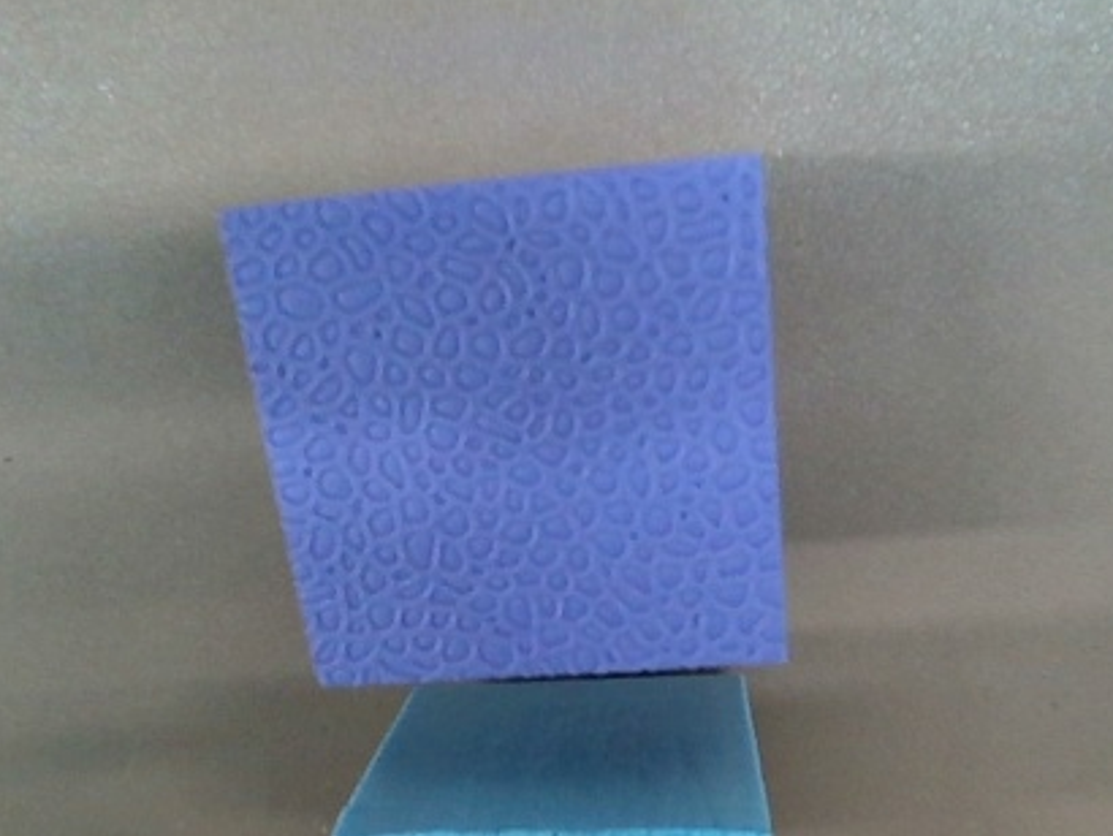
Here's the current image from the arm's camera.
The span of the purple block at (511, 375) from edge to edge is 60mm.
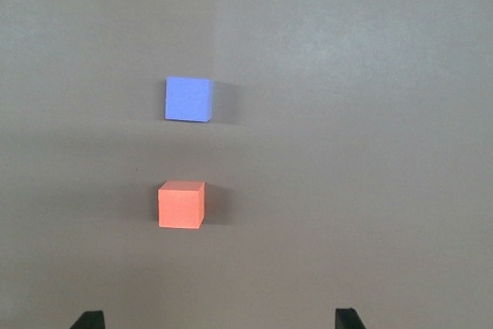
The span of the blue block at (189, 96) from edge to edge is 64mm.
